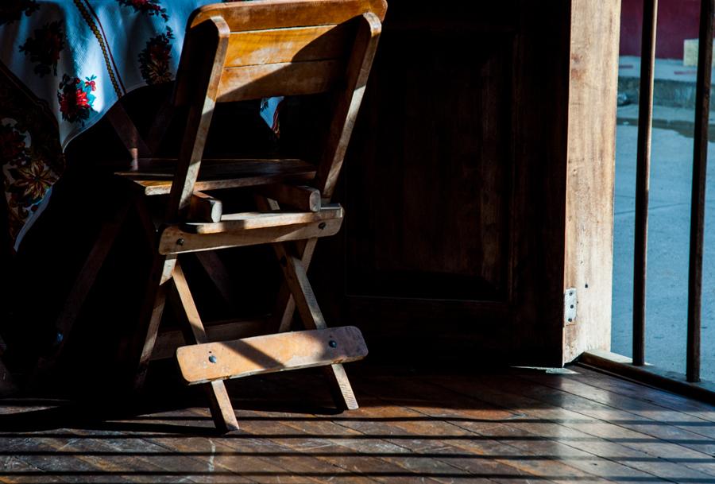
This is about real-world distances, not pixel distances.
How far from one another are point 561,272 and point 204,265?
113 centimetres

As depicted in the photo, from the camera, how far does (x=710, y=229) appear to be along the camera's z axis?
1009 cm

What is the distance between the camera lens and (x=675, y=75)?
21218 mm

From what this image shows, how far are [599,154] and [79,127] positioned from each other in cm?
164

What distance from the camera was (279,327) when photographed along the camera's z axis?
19.4 ft

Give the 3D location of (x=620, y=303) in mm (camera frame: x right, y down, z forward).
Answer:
(1025, 239, 8112)

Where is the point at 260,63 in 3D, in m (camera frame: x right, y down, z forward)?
(-0.22, -0.41, 4.80)

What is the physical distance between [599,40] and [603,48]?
0.05 metres

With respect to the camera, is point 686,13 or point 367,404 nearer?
point 367,404

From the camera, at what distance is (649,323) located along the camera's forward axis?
7.45 m

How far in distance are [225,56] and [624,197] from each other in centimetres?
718

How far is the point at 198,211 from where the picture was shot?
498cm

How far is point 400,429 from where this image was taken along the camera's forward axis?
527 centimetres

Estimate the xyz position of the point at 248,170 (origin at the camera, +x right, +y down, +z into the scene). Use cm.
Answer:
(-29, -19, 546)

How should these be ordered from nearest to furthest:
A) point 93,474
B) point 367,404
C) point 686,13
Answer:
point 93,474 → point 367,404 → point 686,13

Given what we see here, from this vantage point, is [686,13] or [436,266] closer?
[436,266]

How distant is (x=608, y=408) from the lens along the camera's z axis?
5573mm

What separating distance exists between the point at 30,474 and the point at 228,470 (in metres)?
0.45

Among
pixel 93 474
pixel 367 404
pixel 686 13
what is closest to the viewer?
pixel 93 474

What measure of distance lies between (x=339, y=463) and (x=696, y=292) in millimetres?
1284

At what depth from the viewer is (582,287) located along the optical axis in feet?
20.4

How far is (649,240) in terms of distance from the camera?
971 centimetres

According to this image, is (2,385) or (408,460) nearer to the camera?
(408,460)
